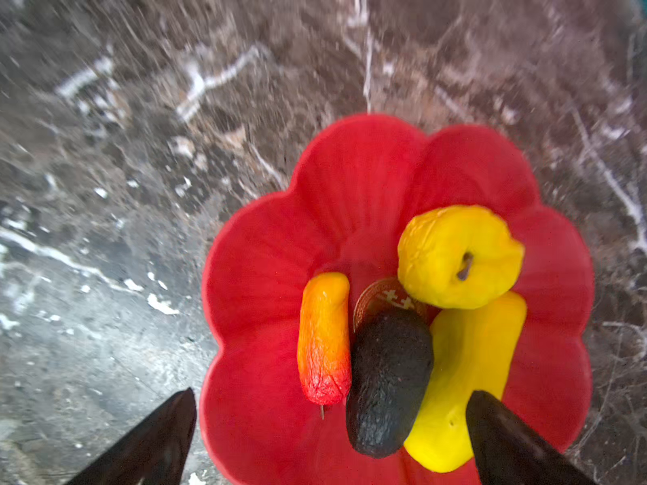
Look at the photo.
<question>What's the length of the vector from point (345, 260) to point (561, 330) in cm? Number only.</question>
<answer>15.5</answer>
<question>Looking at this photo, what's the depth of the black fruit in cm? Number only. It may not be in the frame, in which case answer 'N/A'.</question>
<answer>16.1</answer>
<question>Find the fruit bowl and give the pixel. It may not be in the frame, in which case answer 'N/A'.</question>
<answer>(263, 251)</answer>
<question>I need to know: is point (512, 107) over 13 centimeters from the camera?</question>
<answer>Yes</answer>
